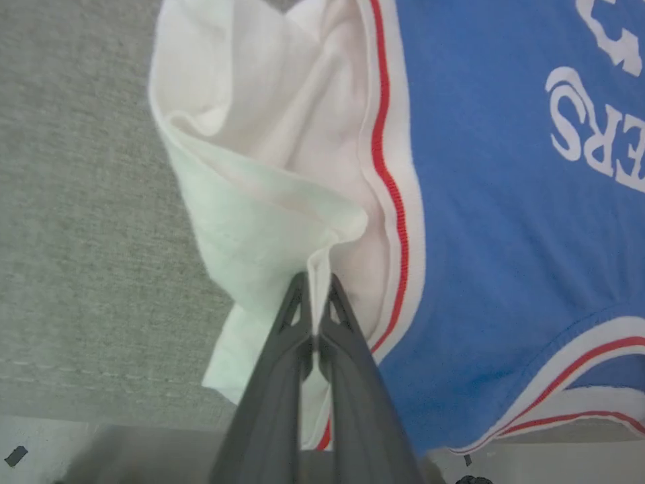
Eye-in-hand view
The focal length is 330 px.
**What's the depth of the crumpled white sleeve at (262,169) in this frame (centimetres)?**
8.1

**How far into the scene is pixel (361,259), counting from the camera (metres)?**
0.105

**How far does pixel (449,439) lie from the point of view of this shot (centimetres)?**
13.4

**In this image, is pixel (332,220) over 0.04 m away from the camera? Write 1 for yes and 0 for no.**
1

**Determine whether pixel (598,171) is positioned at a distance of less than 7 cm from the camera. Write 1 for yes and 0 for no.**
0

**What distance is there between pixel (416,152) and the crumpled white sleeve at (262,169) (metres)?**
0.057

